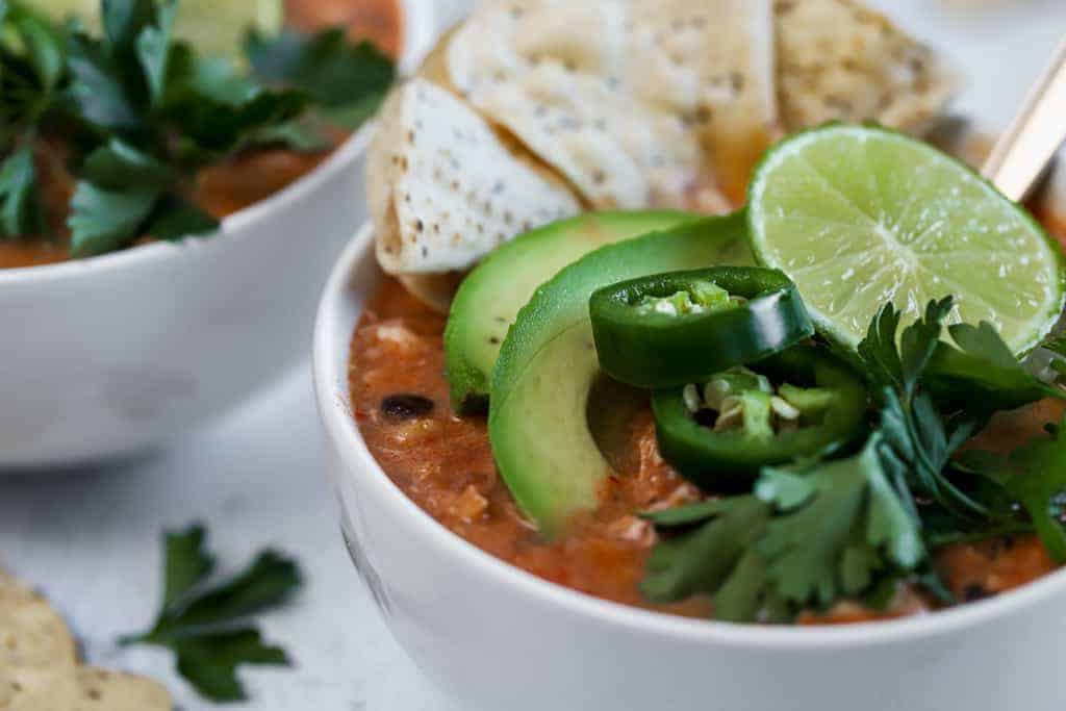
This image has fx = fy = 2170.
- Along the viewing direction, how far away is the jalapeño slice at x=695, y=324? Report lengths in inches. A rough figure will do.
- Close to 13 inches.
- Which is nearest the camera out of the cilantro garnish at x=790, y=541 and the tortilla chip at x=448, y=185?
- The cilantro garnish, it seems.
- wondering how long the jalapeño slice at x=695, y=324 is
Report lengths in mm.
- I'd guess 33 millimeters.
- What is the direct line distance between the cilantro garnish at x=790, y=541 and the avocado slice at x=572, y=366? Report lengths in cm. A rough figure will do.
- Approximately 6 centimeters.
